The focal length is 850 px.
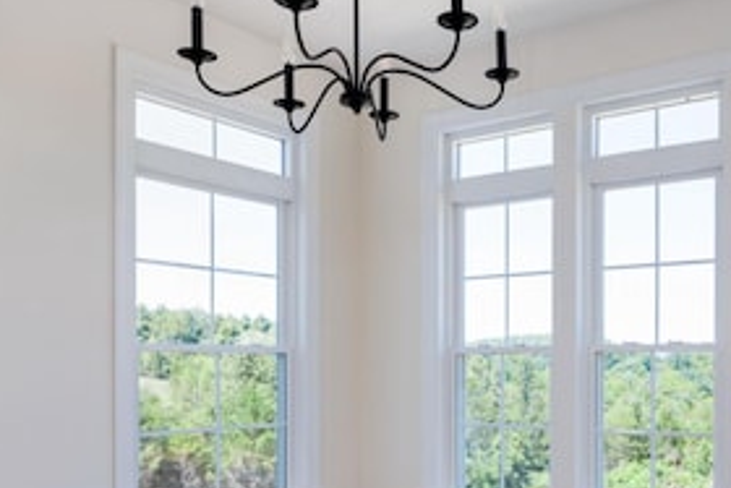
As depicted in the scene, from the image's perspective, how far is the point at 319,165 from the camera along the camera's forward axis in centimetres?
453

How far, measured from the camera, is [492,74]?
2182 millimetres

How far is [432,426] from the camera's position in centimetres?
425

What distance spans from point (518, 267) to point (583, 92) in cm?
87

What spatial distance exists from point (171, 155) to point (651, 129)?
2.09 metres

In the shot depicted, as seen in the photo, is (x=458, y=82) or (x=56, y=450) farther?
(x=458, y=82)

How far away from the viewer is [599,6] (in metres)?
3.73

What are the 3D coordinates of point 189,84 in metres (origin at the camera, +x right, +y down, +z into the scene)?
(-0.73, -0.68, 4.01)

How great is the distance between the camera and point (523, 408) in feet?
13.1

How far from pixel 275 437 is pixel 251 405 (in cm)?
23

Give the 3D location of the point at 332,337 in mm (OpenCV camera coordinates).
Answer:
(-153, 497, 4504)

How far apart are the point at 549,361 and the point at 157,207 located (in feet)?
6.09

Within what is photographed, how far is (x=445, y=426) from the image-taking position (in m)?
4.25

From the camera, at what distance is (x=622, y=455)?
3.59 m

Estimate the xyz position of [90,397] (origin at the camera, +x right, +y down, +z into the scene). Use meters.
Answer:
(-1.06, 0.62, 3.56)

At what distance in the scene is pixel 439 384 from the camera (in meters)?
4.27

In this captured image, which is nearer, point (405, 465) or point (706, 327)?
point (706, 327)

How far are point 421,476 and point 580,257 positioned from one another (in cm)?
142

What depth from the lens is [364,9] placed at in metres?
3.96

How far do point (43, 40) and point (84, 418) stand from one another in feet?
4.76
